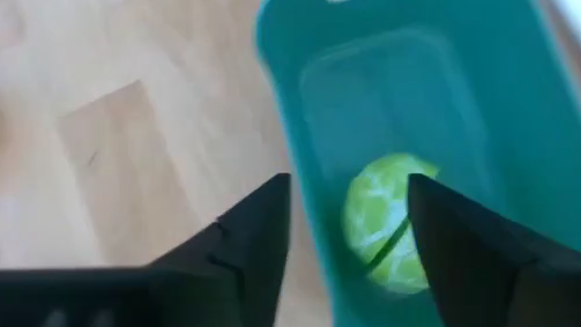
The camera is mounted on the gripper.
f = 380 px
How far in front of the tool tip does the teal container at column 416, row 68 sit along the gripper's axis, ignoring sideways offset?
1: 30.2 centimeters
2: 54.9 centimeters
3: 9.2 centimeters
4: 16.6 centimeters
3
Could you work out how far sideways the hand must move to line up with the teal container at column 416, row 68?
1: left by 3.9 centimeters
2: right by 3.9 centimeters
2
